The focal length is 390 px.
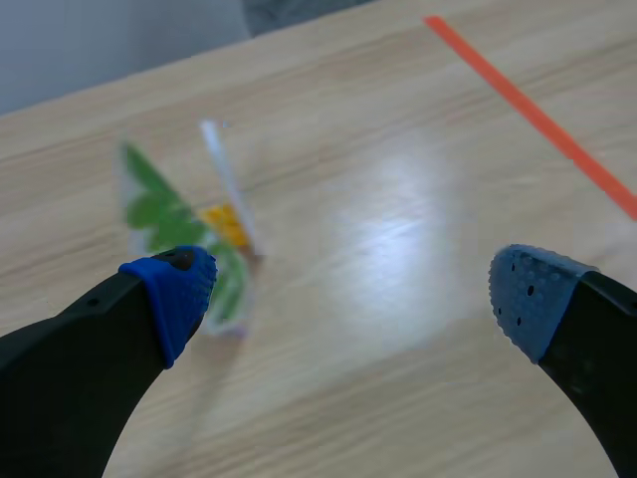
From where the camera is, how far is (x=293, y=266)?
30.1 cm

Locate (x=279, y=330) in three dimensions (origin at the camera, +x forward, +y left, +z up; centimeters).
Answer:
(27.7, 3.0, -5.8)

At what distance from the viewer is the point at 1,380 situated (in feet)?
0.187

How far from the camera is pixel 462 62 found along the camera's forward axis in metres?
0.408

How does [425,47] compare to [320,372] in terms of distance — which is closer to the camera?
[320,372]

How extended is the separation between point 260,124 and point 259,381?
9.51 inches

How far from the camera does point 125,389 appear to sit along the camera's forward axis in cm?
8.5

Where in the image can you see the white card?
(227, 183)

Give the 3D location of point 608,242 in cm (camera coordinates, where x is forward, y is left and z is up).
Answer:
(29.4, -21.8, 0.4)

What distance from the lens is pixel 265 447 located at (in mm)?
240

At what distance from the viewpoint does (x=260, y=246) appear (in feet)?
1.023

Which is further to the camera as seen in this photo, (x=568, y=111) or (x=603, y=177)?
(x=568, y=111)

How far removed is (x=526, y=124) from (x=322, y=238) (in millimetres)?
221

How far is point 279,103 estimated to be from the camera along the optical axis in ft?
1.291

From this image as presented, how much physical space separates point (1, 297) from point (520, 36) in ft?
1.823

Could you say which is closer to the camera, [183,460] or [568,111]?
[183,460]

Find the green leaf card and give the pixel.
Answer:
(164, 213)

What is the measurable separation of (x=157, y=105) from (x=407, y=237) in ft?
0.962

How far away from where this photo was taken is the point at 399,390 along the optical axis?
0.252m
